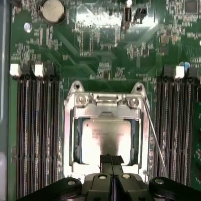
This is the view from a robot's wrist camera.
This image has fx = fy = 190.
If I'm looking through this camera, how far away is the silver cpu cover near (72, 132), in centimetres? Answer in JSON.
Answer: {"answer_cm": 17.0}
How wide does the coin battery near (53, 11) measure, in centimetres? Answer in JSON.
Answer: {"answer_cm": 2.2}
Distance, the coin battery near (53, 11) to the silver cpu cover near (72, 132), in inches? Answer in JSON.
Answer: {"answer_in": 4.3}
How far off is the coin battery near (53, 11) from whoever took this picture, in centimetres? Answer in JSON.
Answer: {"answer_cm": 16.4}
